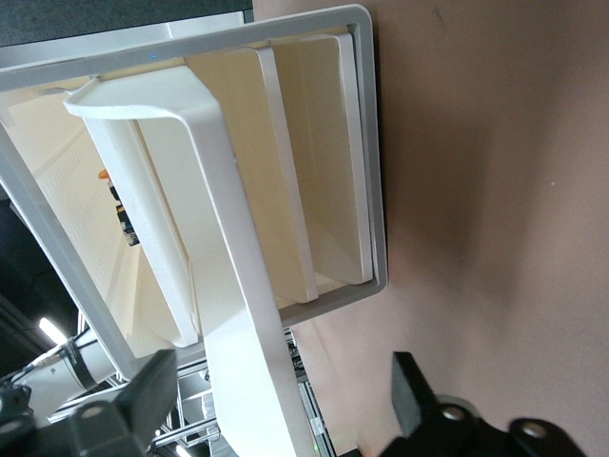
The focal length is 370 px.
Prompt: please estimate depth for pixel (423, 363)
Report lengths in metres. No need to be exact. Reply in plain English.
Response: The range from the camera to pixel (423, 363) is 0.38 metres.

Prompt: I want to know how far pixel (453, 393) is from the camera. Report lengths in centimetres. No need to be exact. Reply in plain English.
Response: The camera is separated from pixel (453, 393) by 34 centimetres.

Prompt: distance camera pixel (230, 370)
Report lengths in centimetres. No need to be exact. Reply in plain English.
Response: The distance from the camera to pixel (230, 370) is 32 centimetres.

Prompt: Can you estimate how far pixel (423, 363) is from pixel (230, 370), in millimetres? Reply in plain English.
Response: distance from pixel (230, 370) to pixel (423, 363) is roughly 196 millimetres

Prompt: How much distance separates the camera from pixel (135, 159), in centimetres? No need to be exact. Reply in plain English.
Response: The estimated depth of pixel (135, 159) from the camera is 31 centimetres.

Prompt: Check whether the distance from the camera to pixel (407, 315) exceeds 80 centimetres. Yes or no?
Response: no

